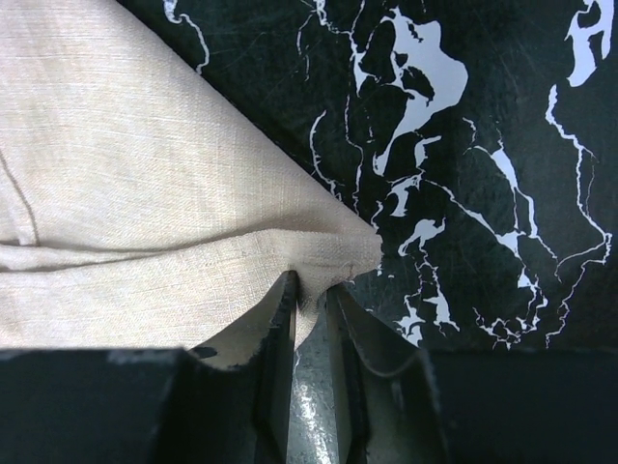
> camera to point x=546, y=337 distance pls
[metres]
0.168 metres
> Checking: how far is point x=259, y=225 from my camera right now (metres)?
0.155 metres
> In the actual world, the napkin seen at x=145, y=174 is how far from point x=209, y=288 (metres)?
0.055 metres
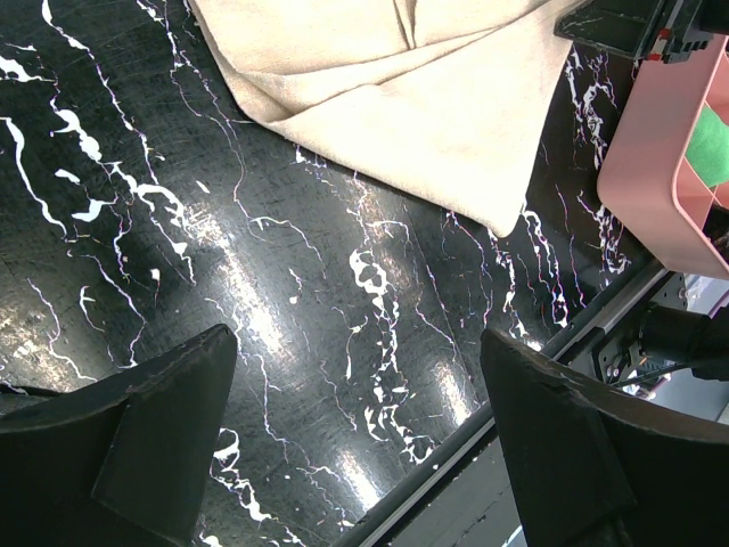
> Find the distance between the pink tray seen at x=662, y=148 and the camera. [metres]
0.415 metres
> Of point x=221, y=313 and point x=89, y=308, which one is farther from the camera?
point x=221, y=313
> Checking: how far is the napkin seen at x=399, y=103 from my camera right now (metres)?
0.317 metres
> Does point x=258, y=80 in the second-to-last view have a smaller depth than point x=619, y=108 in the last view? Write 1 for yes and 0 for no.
1
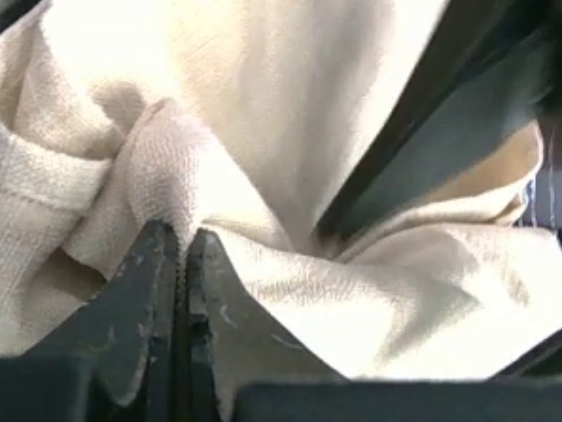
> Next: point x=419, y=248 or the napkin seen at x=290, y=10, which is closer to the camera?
the napkin seen at x=290, y=10
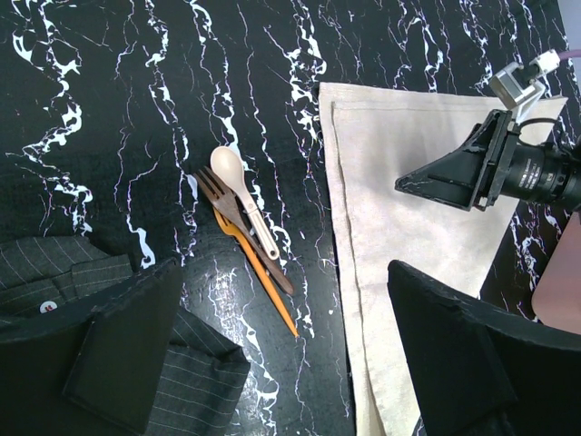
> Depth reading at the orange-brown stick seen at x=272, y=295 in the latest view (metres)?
0.383 metres
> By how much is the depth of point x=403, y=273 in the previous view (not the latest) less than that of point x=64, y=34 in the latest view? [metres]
0.116 metres
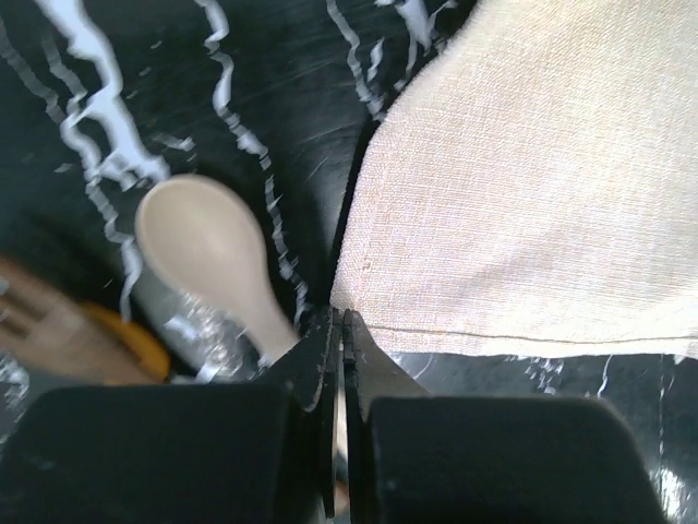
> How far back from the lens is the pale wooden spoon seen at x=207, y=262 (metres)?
0.136 metres
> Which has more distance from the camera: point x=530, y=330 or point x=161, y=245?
point x=530, y=330
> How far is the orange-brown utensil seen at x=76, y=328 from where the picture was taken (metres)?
0.125 metres
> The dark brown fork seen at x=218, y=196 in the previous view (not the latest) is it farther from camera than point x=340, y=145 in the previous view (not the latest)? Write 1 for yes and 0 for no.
0
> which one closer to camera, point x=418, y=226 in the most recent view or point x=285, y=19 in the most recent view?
point x=285, y=19 in the most recent view
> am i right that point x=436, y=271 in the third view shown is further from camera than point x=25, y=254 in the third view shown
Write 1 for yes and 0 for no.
1
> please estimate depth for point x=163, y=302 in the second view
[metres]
0.268 metres
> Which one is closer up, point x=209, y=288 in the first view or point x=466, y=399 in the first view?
point x=466, y=399 in the first view
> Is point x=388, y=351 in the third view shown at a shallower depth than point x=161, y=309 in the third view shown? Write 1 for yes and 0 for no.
0
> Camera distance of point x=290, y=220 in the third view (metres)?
0.213 metres
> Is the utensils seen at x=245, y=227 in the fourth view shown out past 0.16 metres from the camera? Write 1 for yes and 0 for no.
1
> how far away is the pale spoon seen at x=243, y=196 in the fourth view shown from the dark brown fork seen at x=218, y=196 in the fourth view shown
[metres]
0.029 metres
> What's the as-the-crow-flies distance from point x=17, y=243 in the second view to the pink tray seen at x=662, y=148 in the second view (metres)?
0.508 metres
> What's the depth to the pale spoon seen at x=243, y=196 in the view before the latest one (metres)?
0.377 metres
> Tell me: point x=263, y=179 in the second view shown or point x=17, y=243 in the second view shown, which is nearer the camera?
point x=17, y=243 in the second view shown
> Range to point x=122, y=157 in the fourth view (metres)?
0.345 metres
